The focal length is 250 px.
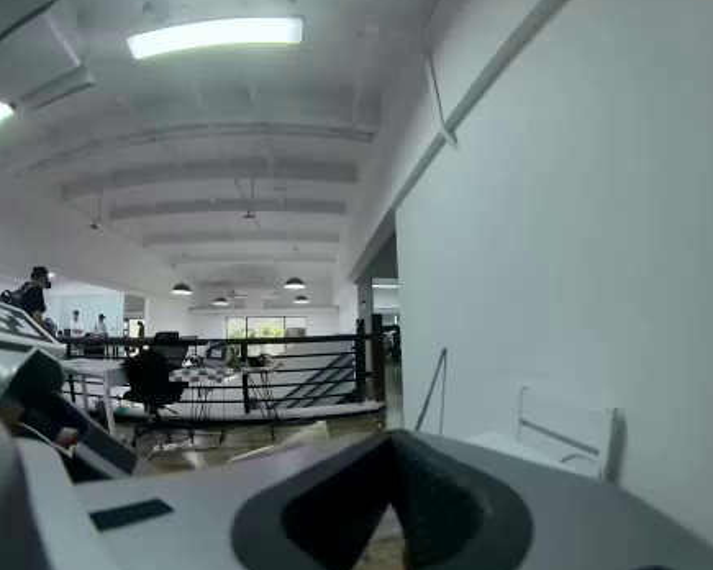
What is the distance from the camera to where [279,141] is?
379.7 centimetres

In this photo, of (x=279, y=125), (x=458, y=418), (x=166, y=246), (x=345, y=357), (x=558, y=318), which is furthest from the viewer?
(x=166, y=246)

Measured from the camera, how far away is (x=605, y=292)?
0.522m

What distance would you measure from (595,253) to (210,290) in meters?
7.780

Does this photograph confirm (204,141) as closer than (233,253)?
Yes

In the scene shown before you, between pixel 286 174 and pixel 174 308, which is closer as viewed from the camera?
pixel 286 174

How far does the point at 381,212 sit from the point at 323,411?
9.194ft

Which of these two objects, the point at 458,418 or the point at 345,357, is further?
the point at 345,357

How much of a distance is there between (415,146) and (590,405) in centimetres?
212.8

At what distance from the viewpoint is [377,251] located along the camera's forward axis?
13.147 feet

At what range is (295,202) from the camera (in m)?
5.529

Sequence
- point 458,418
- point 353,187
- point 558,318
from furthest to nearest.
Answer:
point 353,187 > point 458,418 > point 558,318

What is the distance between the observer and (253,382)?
334.7cm

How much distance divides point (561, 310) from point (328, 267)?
21.552ft

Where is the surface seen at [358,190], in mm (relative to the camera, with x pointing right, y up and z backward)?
(6, 1713, -4410)

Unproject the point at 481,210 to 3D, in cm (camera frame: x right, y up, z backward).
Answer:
(64.4, 40.5, -118.3)

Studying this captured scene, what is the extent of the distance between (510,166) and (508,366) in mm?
918

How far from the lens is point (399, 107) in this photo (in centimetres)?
238.4

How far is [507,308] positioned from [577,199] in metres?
0.534

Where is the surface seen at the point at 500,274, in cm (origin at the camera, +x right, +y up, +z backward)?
(65.7, 5.8, -101.9)

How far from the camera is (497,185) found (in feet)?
3.456

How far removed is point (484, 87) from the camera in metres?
1.097

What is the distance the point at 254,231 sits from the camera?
6.390m
